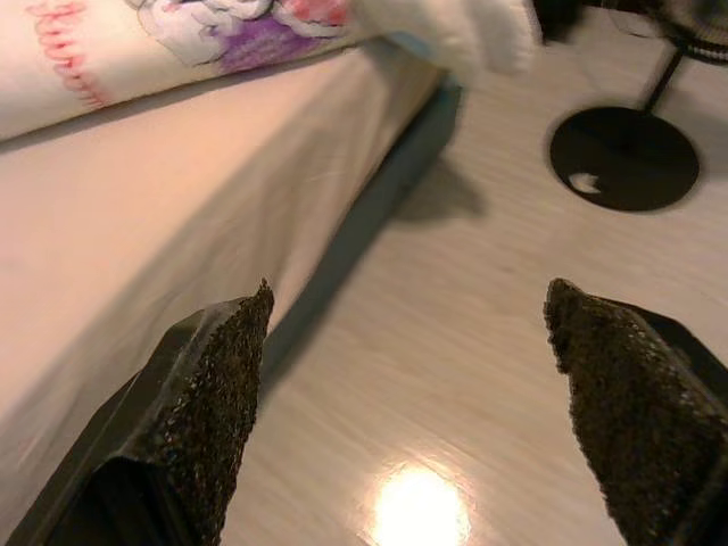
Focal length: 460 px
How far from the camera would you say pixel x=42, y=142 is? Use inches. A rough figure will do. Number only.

20

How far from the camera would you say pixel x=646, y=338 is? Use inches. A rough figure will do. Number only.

3

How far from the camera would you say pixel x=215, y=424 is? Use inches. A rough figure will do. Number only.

3

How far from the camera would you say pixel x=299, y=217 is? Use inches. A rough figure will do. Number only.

23

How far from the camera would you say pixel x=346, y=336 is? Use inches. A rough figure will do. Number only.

34

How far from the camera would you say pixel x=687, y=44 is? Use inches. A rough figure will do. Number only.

30

